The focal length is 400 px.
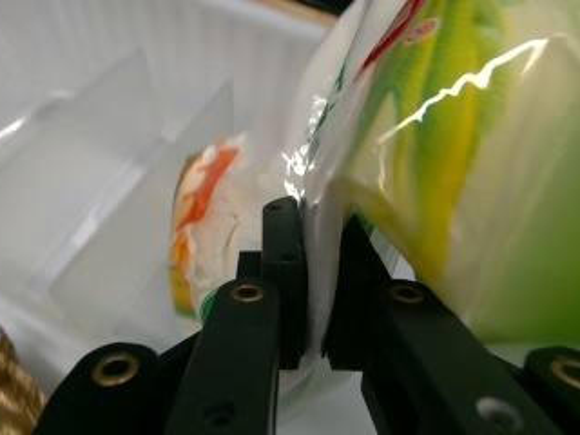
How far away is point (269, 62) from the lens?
0.177 meters

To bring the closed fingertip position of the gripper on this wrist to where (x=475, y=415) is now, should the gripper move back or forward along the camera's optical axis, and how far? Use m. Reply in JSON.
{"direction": "back", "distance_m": 0.065}

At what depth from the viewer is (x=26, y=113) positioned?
9.50 inches

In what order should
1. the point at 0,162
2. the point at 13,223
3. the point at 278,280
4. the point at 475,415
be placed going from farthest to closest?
the point at 0,162
the point at 13,223
the point at 278,280
the point at 475,415

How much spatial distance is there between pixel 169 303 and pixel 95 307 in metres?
0.037

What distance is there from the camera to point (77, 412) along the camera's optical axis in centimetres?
4.9

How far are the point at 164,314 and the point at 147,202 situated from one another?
5.8 centimetres

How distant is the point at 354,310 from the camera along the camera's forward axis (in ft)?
0.257

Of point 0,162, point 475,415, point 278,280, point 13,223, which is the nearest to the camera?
point 475,415

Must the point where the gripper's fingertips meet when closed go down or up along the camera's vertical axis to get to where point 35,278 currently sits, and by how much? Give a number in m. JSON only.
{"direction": "down", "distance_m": 0.023}

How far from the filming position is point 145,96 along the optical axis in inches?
8.24

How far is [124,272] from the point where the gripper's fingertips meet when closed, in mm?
95

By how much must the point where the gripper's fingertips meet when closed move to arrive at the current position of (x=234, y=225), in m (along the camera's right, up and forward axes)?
(-0.018, 0.004, -0.005)

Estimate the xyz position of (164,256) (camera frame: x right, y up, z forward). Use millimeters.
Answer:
(-65, -20, 201)

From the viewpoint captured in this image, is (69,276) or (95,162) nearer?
(69,276)

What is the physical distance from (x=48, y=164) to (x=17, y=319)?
0.243 ft

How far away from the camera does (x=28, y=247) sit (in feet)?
0.596

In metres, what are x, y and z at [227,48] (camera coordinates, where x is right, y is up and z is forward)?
(-0.029, 0.078, 0.180)

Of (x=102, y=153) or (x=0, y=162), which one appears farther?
(x=0, y=162)

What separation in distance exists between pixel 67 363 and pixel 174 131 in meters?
0.136

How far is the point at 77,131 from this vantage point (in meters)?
0.177

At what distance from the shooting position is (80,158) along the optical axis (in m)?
0.187

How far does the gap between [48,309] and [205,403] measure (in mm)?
168

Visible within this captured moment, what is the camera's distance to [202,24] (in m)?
0.177

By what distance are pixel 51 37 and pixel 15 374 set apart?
0.181m

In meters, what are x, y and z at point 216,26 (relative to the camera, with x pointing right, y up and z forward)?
(-0.033, 0.086, 0.174)

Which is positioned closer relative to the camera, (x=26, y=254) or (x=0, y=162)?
(x=26, y=254)
